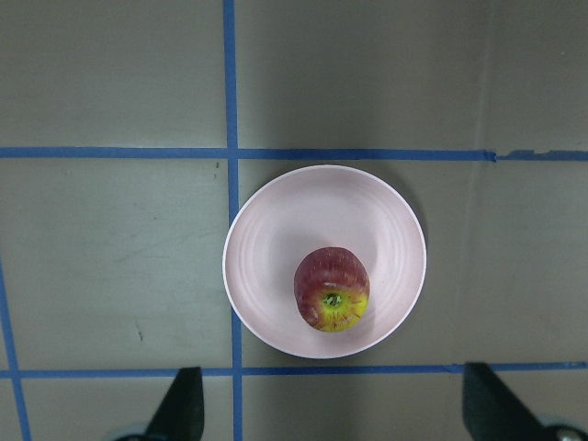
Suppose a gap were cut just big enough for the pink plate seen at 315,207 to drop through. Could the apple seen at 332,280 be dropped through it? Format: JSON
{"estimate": "yes"}

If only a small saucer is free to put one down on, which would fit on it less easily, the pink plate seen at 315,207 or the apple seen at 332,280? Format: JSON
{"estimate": "the pink plate"}

